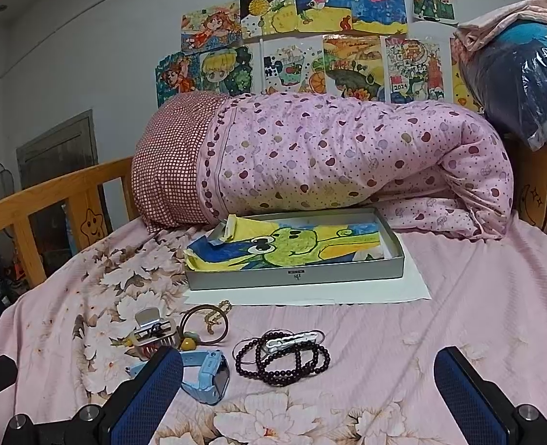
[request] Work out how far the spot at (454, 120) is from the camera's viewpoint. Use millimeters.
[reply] Depth: 477 mm.
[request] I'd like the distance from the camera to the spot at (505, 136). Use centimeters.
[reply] I'd estimate 52.6 cm.
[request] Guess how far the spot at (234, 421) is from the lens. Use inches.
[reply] It's 8.9 in away.
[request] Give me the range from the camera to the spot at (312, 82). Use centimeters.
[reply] Around 123.0 cm.
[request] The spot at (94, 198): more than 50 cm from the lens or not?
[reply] Yes.
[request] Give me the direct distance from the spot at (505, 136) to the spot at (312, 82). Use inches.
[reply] Close to 35.2 in.
